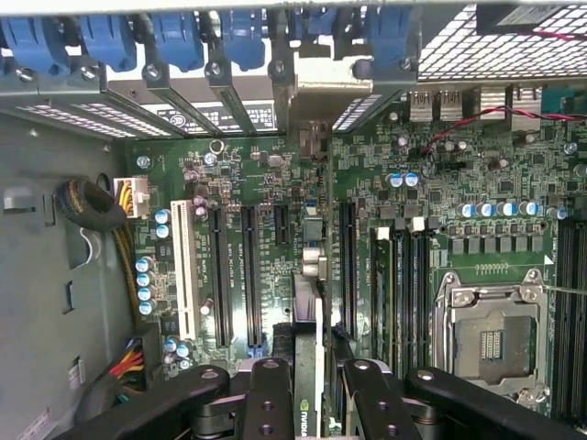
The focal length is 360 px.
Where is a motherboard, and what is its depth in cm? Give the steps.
Pixel: (438, 233)
Opposite edges: (133, 227), (556, 268)
Size in pixels = sqrt((556 - 133)**2 + (268 - 227)**2) = 425 px
True size ~ 27.6 cm
Distance = focal length * true size / size in pixels = 360 * 27.6 / 425 = 23.4 cm
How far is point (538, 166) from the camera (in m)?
0.23
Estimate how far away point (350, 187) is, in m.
0.23
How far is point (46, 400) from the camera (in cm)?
15.4
